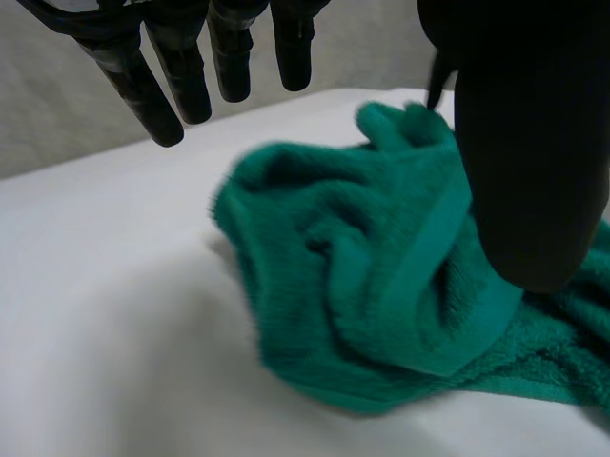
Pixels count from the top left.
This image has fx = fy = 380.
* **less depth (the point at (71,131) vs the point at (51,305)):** point at (51,305)
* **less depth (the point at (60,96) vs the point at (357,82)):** point at (60,96)
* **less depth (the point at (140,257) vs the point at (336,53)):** point at (140,257)
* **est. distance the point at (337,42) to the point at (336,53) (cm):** 2.5
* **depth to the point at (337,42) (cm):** 89.3
